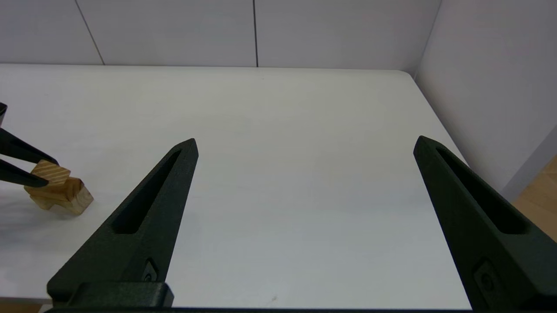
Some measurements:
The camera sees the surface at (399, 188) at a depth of 40.2 centimeters.
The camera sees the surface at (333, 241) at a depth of 33.8 centimeters.
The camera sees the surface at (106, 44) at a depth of 65.6 centimeters.
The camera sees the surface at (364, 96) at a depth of 59.9 centimeters.
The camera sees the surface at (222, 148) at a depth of 47.1 centimeters.
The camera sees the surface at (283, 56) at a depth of 66.0 centimeters.
